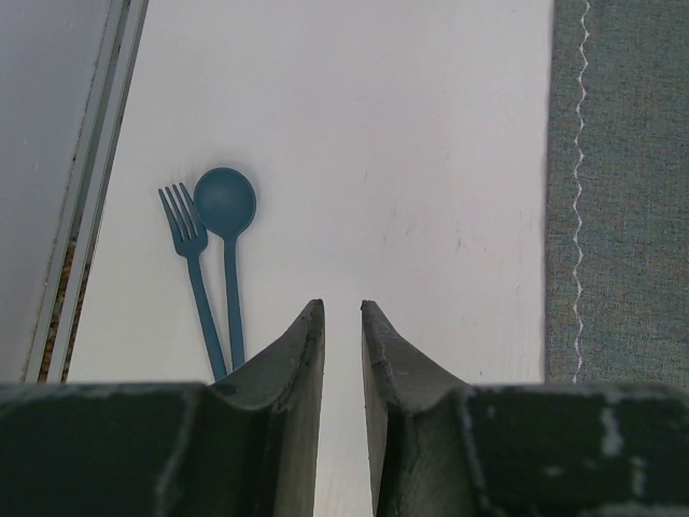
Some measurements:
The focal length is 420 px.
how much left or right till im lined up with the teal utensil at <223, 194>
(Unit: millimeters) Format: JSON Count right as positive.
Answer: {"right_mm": -78}
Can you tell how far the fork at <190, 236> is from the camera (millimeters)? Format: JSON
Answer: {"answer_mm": 284}
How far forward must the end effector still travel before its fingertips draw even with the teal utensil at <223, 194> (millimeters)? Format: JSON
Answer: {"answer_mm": 126}
